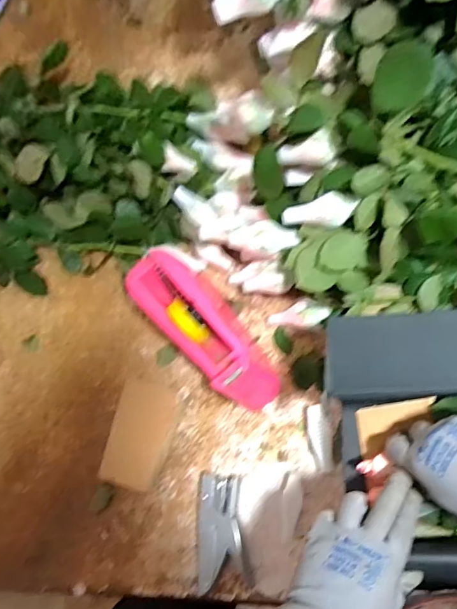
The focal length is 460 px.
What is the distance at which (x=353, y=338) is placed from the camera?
42.5 cm

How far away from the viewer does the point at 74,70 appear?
858mm

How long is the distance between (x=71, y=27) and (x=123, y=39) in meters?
0.076

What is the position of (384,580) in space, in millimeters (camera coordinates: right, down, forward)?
(120, 215, 304)

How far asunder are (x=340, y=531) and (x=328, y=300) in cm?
31.1

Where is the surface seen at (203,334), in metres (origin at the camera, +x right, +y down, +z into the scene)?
(-0.025, 0.045, 0.588)

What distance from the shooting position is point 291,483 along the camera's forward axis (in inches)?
20.94

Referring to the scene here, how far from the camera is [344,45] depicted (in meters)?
0.545

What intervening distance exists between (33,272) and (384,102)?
1.756ft

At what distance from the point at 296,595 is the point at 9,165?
2.105ft

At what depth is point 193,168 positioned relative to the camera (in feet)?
2.216

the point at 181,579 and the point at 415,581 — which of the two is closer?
the point at 415,581

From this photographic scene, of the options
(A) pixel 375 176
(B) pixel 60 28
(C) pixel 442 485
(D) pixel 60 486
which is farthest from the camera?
(B) pixel 60 28

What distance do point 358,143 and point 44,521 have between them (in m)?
0.616

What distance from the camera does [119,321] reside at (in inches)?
27.75

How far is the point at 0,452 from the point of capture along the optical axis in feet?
2.281

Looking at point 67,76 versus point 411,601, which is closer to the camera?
point 411,601

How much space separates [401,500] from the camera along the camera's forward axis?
13.86 inches

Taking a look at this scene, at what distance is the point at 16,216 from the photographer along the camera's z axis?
0.751 m

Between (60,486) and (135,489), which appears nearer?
(135,489)

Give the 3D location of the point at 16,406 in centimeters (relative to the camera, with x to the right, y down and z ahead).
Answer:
(-29.3, 16.0, 71.5)

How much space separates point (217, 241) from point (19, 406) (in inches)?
14.52

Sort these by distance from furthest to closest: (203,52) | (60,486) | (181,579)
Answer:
(203,52), (60,486), (181,579)
